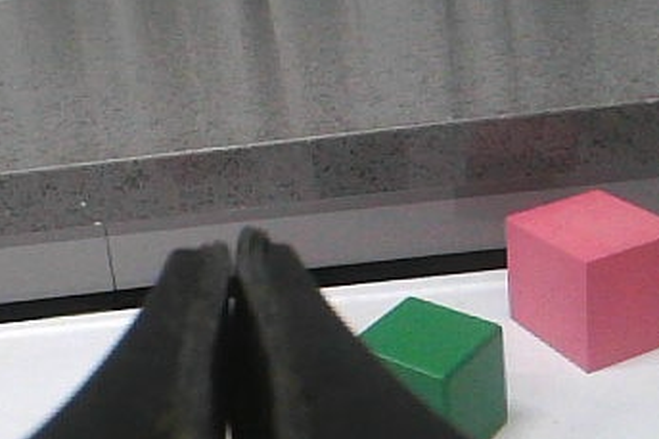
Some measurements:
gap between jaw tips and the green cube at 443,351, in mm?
310
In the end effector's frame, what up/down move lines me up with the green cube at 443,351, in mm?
172 down
